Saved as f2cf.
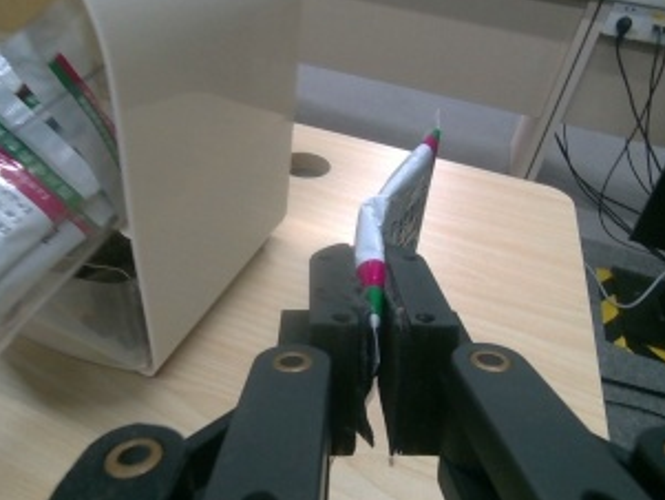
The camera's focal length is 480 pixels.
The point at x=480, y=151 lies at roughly 204cm from the camera.
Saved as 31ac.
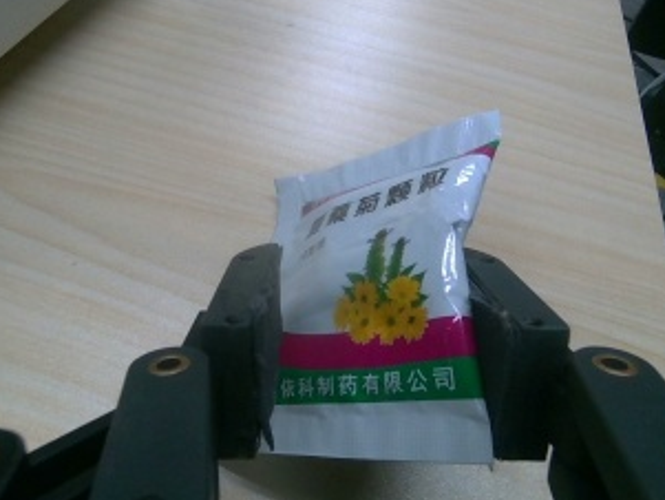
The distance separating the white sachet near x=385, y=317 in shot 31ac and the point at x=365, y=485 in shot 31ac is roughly 5cm.
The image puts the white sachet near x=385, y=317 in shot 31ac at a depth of 8cm.
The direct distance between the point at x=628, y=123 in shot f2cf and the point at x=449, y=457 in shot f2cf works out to 167cm.
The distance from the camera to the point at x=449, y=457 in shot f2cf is 8cm.
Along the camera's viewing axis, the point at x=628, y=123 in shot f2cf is 145cm out.
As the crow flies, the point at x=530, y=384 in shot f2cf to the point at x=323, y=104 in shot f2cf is 214cm.
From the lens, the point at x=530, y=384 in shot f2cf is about 7cm away.
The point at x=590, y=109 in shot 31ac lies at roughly 21cm from the camera.
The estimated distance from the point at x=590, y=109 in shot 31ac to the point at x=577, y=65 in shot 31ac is 3cm.
